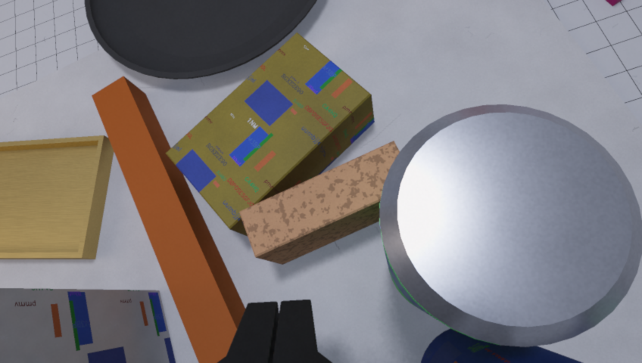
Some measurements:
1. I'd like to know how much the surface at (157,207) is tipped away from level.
0 deg
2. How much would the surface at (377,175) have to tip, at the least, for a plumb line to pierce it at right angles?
0 deg
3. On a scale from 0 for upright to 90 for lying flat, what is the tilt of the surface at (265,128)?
90 deg
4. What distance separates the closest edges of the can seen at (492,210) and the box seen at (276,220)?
6 millimetres
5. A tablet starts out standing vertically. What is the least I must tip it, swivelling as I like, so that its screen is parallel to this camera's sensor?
71 deg
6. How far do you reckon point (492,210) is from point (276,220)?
114 millimetres
